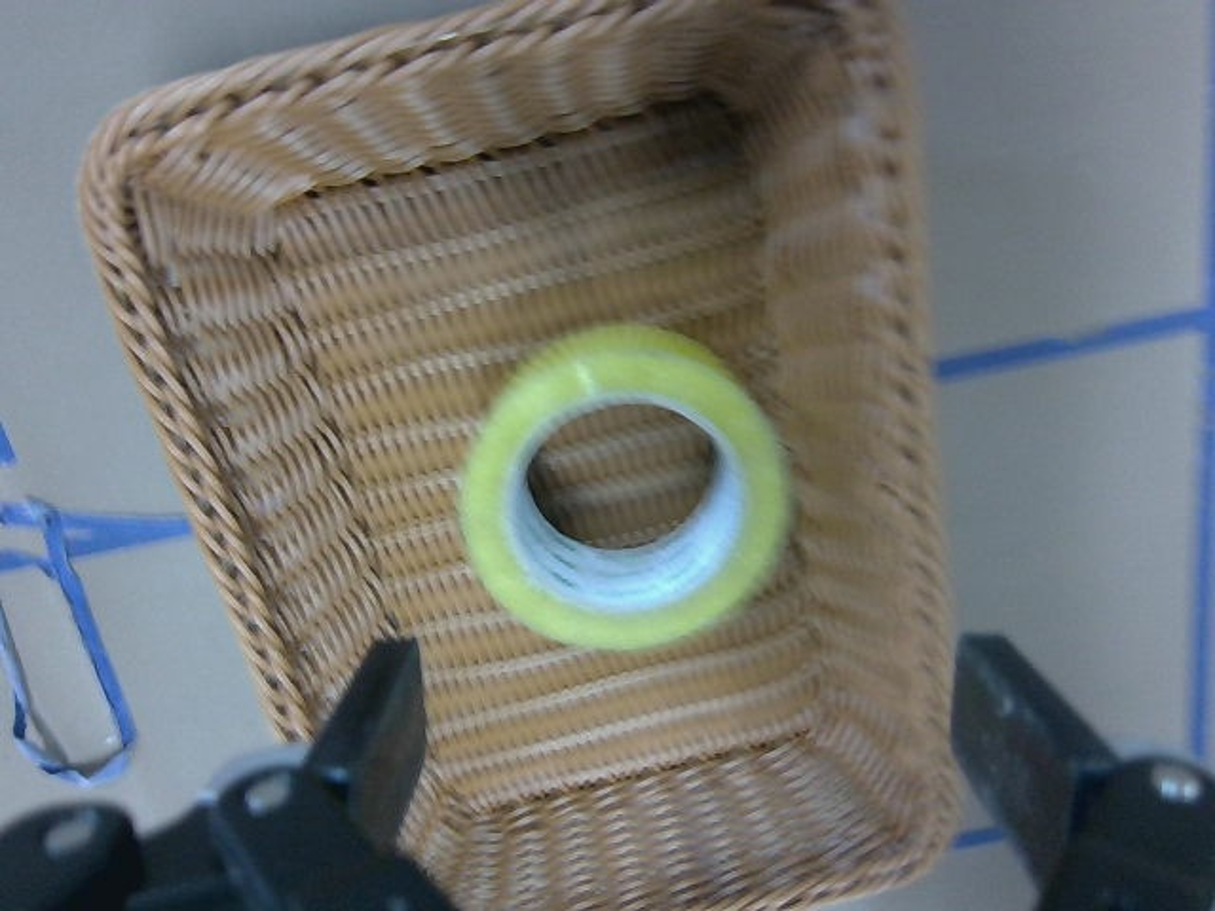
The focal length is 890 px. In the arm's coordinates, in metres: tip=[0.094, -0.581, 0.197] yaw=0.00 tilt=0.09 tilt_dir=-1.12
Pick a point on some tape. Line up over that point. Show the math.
Tape: at (589, 596)
Where the gripper would land: (644, 414)
Gap right in the picture ≈ -0.022 m
Gap up in the picture ≈ -0.057 m
Picture right, in the arm's axes = (cos(yaw), sin(yaw)) = (cos(0.00), sin(0.00)) = (1.000, 0.000)
Picture up, in the arm's axes = (-sin(yaw), cos(yaw)) = (0.000, 1.000)
Move = gap right * picture right + gap up * picture up = -0.022 * (1.000, 0.000) + (-0.057) * (0.000, 1.000) = (-0.022, -0.057) m
New position = tip + move = (0.094, -0.581) + (-0.022, -0.057) = (0.072, -0.638) m
Distance to move = sqrt((-0.022)^2 + (-0.057)^2) = 0.061 m
Lined up before the move (within 0.02 m)? 0.061 >= 0.02, so no
